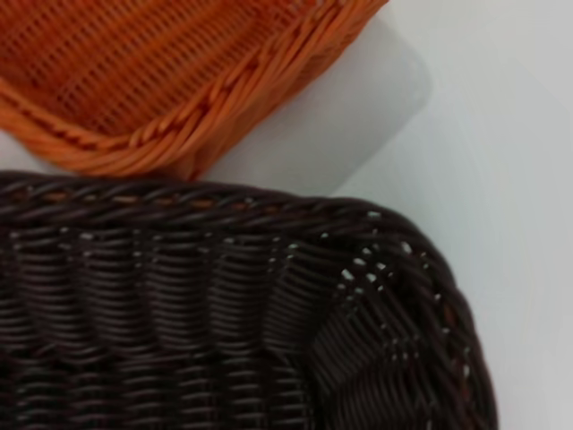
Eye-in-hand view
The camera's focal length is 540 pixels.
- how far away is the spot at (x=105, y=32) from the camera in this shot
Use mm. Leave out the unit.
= 306
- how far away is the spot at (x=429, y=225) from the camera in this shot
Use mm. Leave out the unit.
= 312
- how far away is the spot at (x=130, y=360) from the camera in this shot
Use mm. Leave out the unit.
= 262
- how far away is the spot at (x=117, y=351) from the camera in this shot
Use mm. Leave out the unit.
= 259
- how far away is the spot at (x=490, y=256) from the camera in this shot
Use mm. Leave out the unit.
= 312
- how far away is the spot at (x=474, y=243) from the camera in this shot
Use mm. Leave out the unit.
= 314
